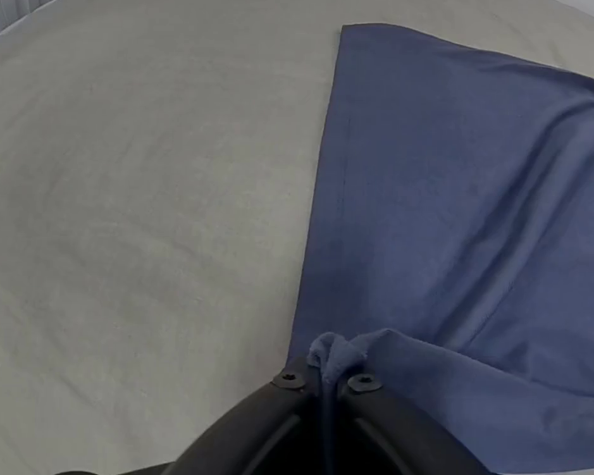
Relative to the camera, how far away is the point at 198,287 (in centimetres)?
19.3

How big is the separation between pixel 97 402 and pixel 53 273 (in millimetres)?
90

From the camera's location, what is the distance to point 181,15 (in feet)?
1.377

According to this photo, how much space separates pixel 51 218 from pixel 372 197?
0.740 ft

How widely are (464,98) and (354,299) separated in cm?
23.3

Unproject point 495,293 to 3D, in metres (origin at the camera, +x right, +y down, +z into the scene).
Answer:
(0.110, 0.034, 0.182)

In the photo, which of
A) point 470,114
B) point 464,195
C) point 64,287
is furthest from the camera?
point 470,114

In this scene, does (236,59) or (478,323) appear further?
(236,59)

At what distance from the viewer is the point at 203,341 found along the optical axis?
0.575 feet

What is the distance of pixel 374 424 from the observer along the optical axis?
0.243ft

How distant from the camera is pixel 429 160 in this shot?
247mm

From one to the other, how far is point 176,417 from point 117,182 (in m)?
0.166

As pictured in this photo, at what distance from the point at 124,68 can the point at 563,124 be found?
1.496ft

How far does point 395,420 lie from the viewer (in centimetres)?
7.4

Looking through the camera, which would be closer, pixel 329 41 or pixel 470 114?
pixel 470 114

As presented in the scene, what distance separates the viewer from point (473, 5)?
489mm

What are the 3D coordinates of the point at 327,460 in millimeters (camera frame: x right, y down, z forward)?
(7, 64, 91)

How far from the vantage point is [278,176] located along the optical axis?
0.788 ft

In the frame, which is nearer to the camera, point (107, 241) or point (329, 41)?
point (107, 241)

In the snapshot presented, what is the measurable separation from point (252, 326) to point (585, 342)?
0.192 metres

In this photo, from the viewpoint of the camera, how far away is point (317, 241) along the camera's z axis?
209mm

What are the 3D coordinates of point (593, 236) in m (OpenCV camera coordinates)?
(0.214, 0.005, 0.204)

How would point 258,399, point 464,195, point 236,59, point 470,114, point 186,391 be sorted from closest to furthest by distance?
point 258,399, point 186,391, point 464,195, point 470,114, point 236,59
